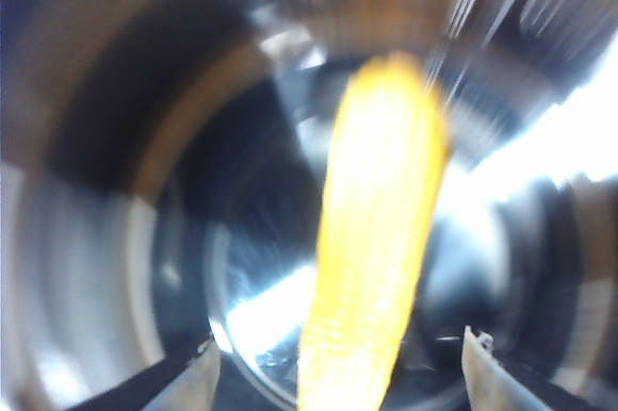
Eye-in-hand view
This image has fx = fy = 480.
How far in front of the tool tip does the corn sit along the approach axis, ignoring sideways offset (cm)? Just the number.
3.8
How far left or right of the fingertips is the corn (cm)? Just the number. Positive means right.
0.9
